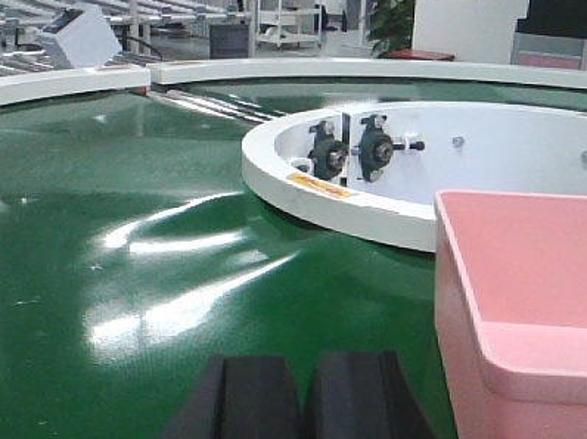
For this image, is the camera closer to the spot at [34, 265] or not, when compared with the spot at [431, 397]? No.
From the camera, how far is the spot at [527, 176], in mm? 1115 millimeters.
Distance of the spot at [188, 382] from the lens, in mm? 432 millimeters.
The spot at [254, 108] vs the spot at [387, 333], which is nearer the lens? The spot at [387, 333].
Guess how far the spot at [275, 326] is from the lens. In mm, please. 501 millimeters.
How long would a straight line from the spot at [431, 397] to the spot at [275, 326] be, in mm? 120 millimeters.
